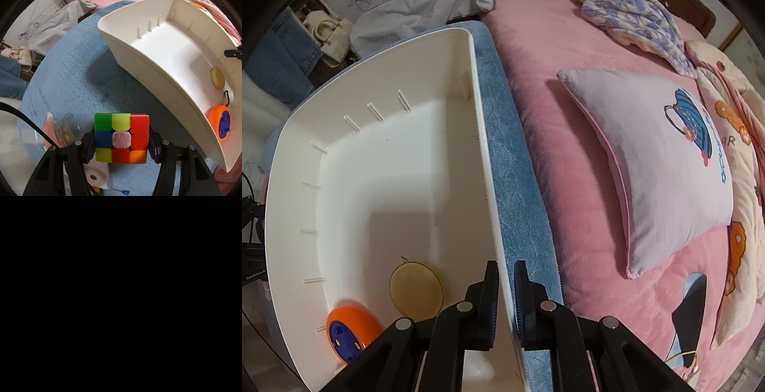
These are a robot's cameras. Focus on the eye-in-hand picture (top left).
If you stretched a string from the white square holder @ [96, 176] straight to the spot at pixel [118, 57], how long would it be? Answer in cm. Straight-line distance, the white square holder @ [96, 176] to the spot at pixel [118, 57]: 19.4 centimetres.
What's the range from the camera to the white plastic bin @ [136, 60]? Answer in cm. The white plastic bin @ [136, 60] sits 8.2 centimetres from the camera.
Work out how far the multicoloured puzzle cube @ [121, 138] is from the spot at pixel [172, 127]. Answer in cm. The estimated distance from the spot at pixel [172, 127] to the multicoloured puzzle cube @ [121, 138] is 10.0 centimetres.
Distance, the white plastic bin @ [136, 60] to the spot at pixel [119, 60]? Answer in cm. The white plastic bin @ [136, 60] and the spot at pixel [119, 60] sit about 5.4 centimetres from each other.
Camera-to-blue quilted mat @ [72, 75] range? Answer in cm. The range from the camera to the blue quilted mat @ [72, 75] is 16.6 centimetres.
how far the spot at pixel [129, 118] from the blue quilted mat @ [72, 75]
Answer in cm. distance from the spot at pixel [129, 118] to the blue quilted mat @ [72, 75] is roughly 15.0 centimetres
